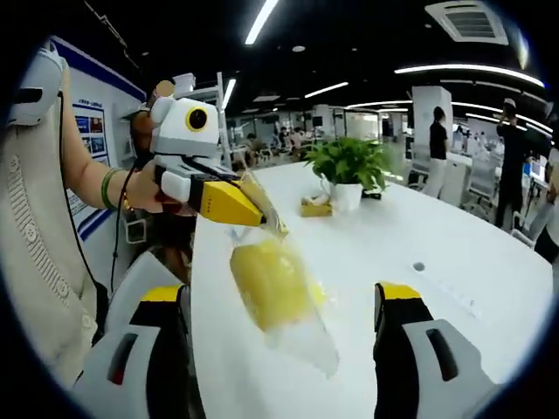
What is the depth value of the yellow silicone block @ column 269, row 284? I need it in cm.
11.4 cm

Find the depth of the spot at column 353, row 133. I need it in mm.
5412 mm

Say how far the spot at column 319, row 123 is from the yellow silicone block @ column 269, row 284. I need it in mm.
6281 mm

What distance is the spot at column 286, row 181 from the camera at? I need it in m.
1.349 m

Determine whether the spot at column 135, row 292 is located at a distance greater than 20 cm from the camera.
yes

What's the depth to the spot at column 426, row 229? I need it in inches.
21.8 in

